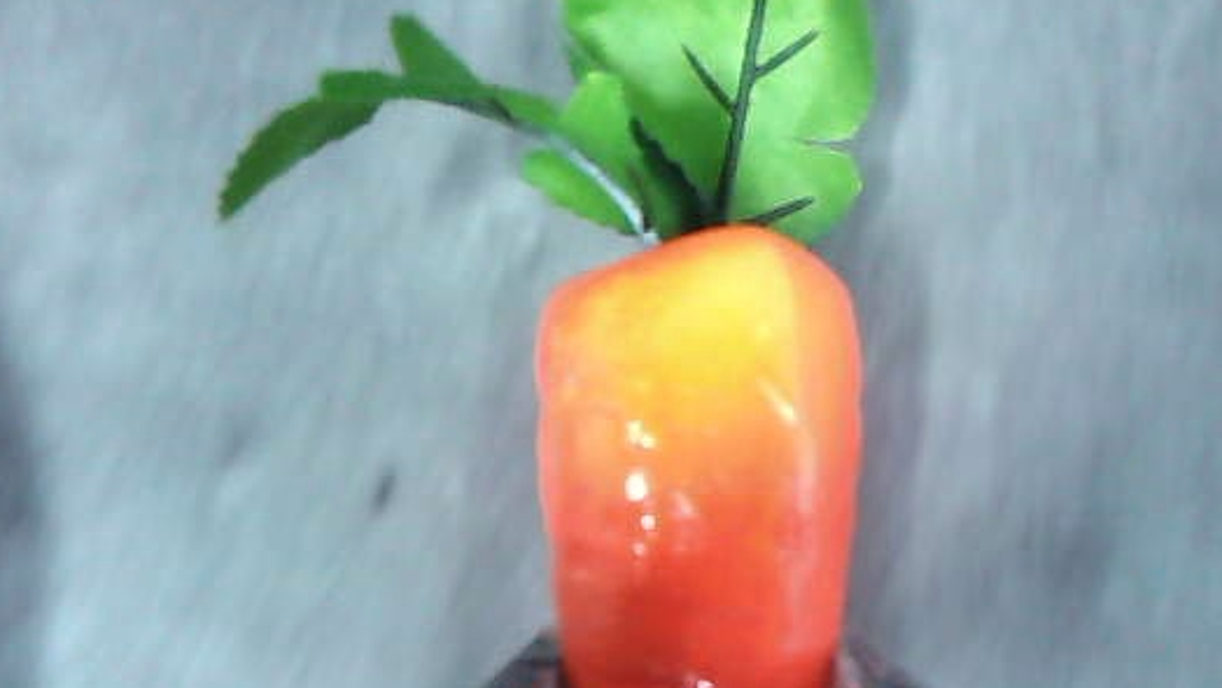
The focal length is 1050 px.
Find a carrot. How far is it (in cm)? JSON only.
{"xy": [698, 357], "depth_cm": 10.9}
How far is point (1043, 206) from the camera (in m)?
0.150
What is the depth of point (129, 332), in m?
0.164
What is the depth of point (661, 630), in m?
0.110
